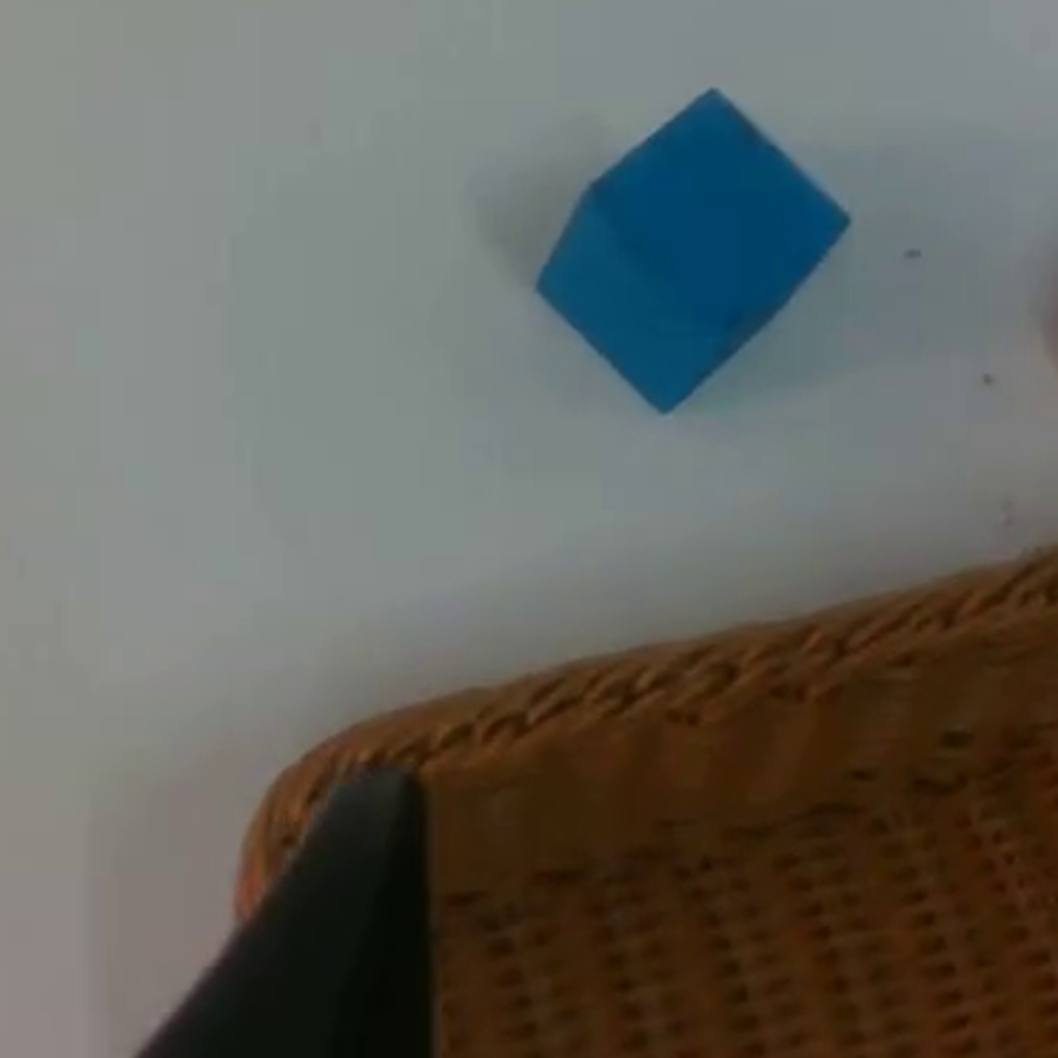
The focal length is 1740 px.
For the blue cube, is its width over 3.4 cm?

Yes.

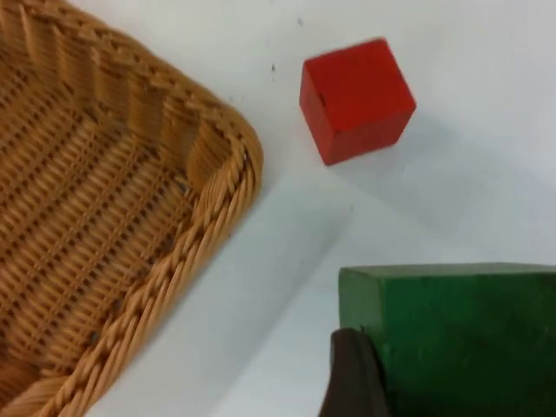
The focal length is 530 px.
For the red cube at x=356, y=100, is its width over 10 cm?

No.

